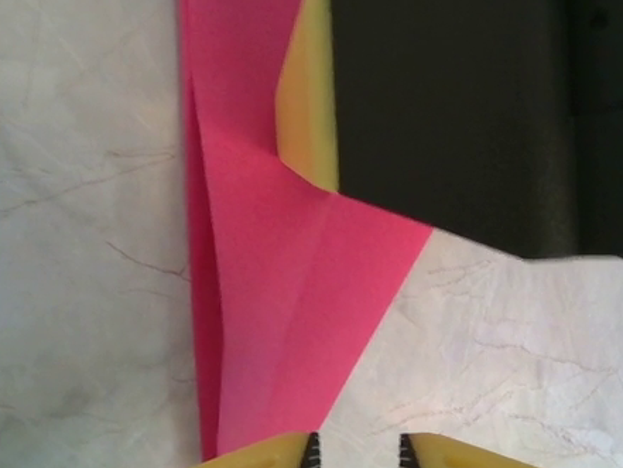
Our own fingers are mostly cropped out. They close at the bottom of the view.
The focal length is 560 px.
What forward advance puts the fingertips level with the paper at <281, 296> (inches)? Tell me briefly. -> Approximately 1.8 inches.
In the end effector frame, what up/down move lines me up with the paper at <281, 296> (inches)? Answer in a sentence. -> Jog 0.2 inches up.
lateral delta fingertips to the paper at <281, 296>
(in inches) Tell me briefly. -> 0.7 inches left, roughly.
